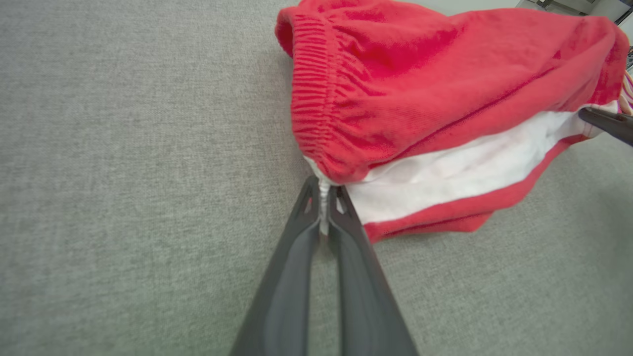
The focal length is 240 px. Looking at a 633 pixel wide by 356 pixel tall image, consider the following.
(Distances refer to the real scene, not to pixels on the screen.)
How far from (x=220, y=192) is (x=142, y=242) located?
0.033 metres

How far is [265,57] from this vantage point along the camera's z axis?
15.9cm

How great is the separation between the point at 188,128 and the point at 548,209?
0.747ft

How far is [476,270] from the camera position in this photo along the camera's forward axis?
0.120m

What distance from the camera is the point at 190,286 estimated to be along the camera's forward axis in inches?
3.35

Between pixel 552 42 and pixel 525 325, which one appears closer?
pixel 525 325

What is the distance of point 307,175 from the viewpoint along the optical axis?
0.389 ft

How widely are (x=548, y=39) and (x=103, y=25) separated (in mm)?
279

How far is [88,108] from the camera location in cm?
10.8

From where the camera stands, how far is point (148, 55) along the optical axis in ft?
0.443

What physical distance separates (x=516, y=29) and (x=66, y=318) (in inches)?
10.81

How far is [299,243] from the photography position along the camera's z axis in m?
0.070

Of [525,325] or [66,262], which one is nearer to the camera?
[66,262]

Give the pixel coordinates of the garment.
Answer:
(420, 99)

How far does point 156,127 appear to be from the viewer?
0.366ft

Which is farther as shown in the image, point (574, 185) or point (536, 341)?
point (574, 185)

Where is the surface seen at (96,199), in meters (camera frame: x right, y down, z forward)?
(-0.084, 0.012, 0.090)

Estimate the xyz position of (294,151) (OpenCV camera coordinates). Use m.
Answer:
(-0.011, -0.010, 0.124)
